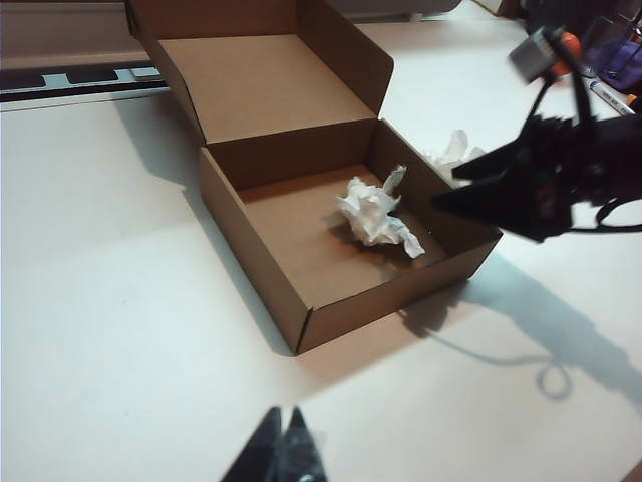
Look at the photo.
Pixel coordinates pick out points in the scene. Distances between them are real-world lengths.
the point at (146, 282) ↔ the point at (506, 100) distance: 61.9cm
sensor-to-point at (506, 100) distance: 73.0cm
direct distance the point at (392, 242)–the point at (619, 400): 23.4cm
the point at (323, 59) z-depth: 54.4cm
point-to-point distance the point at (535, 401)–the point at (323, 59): 42.4cm
